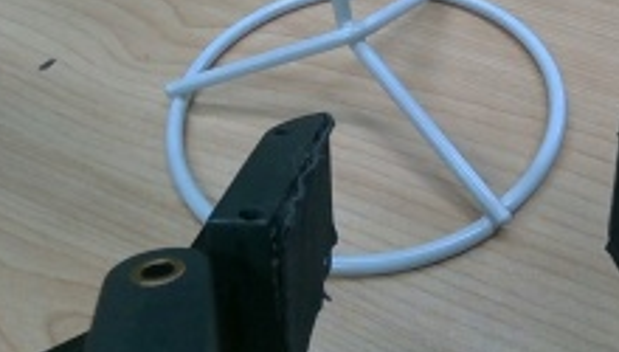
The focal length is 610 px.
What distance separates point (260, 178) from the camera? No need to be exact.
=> 84mm
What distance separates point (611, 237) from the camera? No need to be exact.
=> 100mm
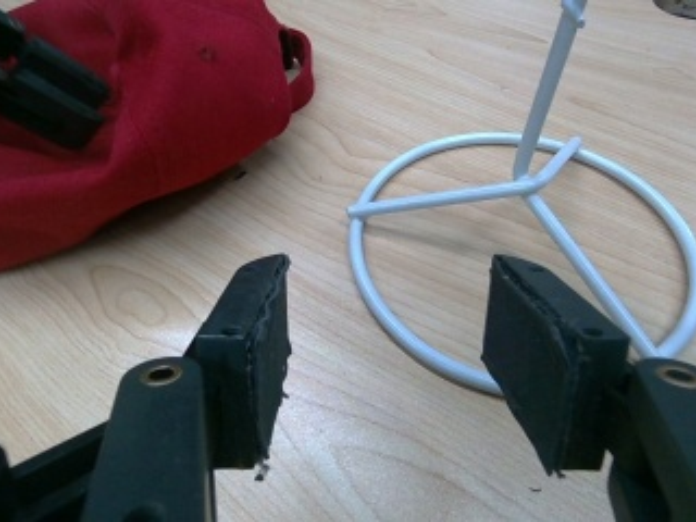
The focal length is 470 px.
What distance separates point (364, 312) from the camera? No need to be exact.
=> 175mm
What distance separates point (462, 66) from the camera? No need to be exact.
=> 279mm
